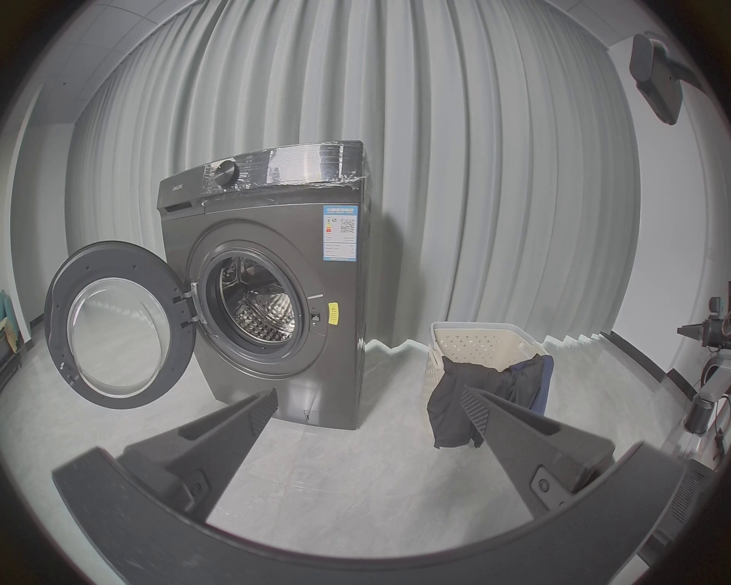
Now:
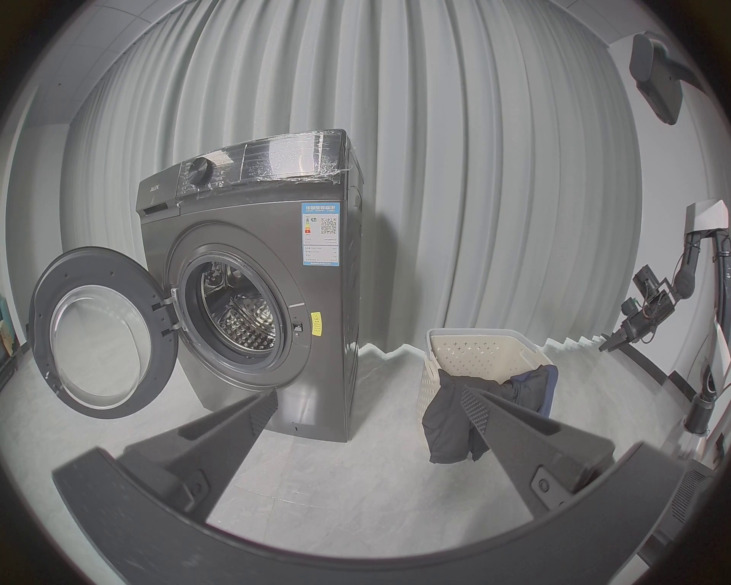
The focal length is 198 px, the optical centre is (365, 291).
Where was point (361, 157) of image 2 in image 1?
[370, 162]
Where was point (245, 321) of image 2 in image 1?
[257, 316]
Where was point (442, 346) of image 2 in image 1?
[445, 339]
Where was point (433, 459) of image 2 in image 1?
[437, 444]
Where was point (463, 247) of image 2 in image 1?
[464, 247]
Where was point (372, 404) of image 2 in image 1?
[378, 395]
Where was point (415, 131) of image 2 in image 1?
[419, 137]
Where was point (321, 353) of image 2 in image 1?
[335, 342]
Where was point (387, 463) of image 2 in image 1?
[393, 449]
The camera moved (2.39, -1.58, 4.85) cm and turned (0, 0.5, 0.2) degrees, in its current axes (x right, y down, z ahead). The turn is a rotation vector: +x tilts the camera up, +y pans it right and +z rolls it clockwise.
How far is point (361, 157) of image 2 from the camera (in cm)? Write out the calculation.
Match in image 1: (370, 162)
Lens distortion: too large to triangulate
Depth by eye ≈ 72.8 cm
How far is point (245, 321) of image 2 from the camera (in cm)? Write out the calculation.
Match in image 1: (257, 316)
Lens distortion: too large to triangulate
Depth by eye ≈ 68.4 cm
